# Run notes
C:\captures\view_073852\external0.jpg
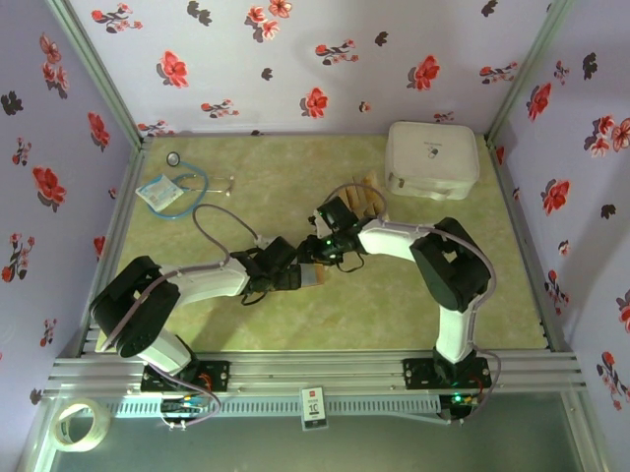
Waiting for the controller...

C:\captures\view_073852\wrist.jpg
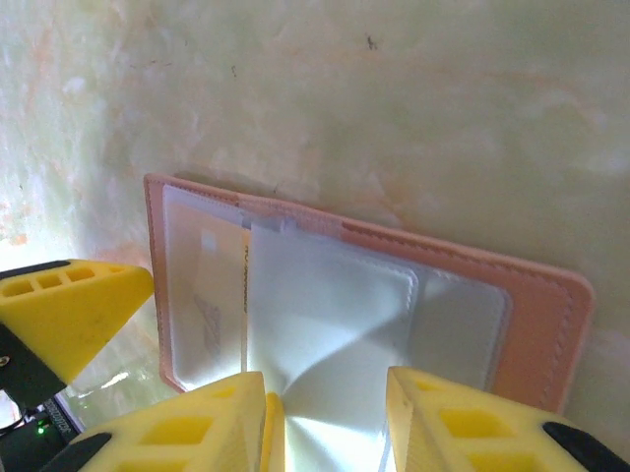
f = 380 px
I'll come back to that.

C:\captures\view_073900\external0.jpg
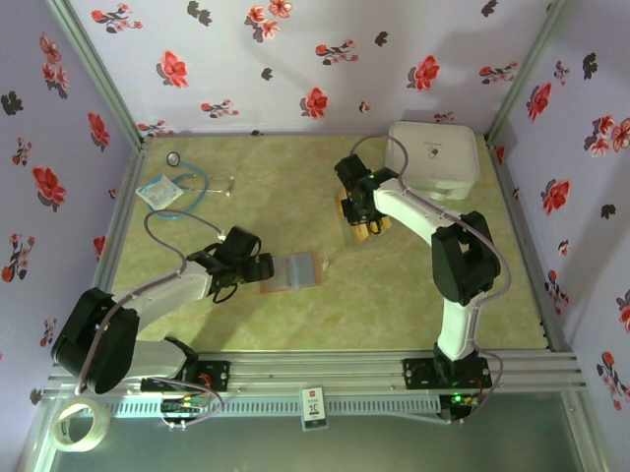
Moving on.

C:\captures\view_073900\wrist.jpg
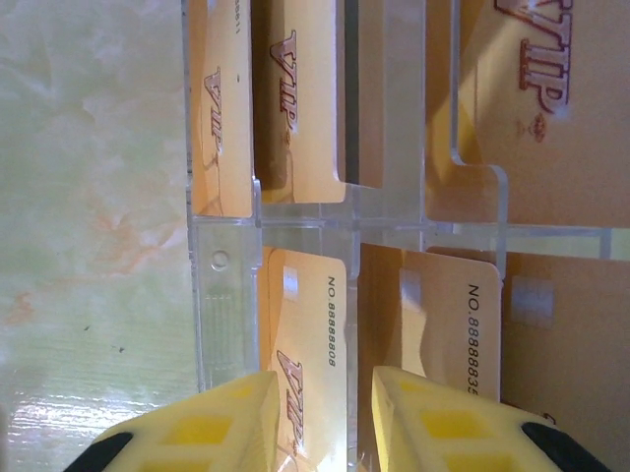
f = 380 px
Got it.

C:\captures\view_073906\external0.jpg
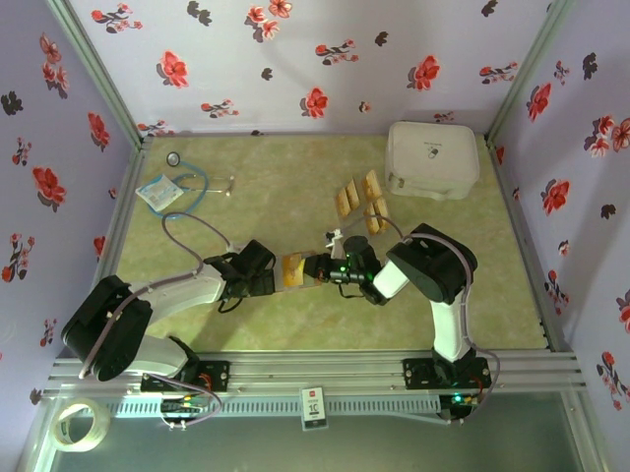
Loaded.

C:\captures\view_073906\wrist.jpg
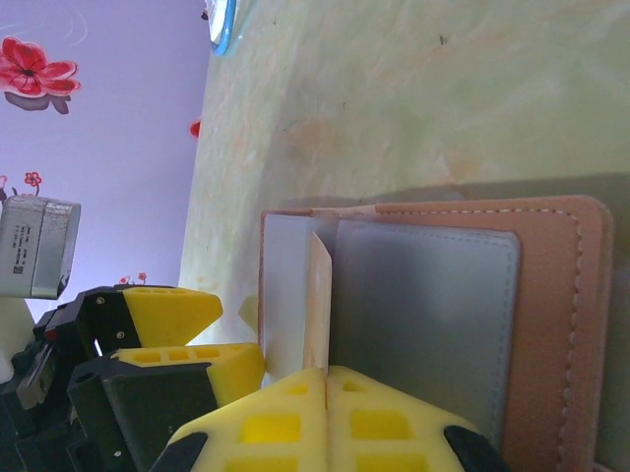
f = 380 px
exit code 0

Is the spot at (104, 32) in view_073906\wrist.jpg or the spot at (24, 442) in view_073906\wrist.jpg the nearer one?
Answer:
the spot at (24, 442) in view_073906\wrist.jpg
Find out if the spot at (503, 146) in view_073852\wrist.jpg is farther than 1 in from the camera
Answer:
yes
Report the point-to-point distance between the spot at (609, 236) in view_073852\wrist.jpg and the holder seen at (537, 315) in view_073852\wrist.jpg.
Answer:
around 0.8 in
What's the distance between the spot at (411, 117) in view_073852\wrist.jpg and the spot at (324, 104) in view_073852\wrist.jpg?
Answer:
around 1.1 in
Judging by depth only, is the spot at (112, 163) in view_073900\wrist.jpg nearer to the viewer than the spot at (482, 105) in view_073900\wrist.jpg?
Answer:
no
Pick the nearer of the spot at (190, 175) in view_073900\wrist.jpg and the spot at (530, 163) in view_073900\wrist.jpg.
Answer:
the spot at (530, 163) in view_073900\wrist.jpg
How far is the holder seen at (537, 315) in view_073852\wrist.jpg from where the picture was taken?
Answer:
around 3.3 in
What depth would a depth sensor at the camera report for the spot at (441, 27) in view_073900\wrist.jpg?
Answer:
around 3.7 in
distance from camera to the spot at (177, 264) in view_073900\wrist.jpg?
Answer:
around 6.5 in
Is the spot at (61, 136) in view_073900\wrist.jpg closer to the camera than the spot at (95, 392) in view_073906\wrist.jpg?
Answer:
no
